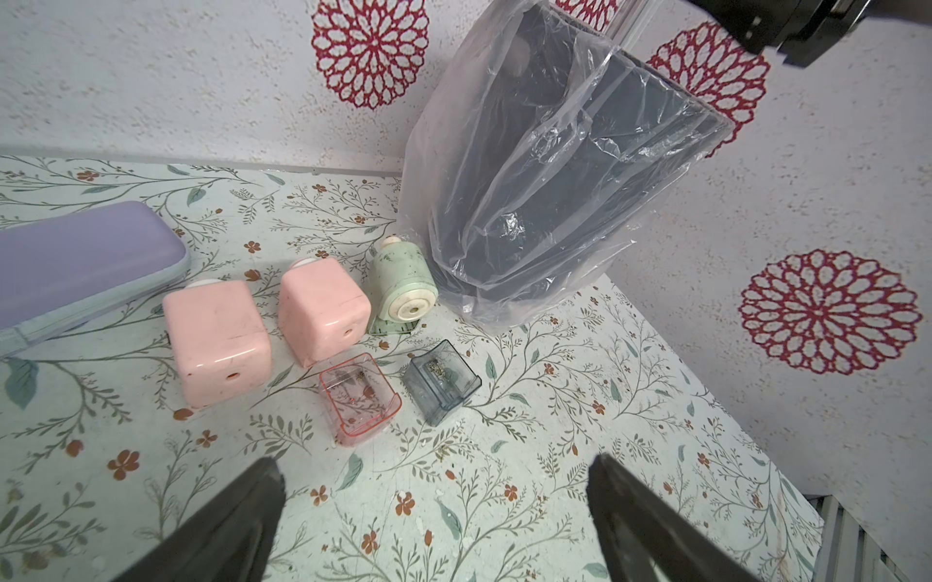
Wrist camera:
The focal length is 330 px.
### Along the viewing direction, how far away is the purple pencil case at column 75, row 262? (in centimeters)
about 23.9 cm

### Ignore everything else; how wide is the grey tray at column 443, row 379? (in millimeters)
about 61 mm

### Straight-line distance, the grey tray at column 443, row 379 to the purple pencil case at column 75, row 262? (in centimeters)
about 30.2 cm

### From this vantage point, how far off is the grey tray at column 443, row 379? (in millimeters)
about 326 mm

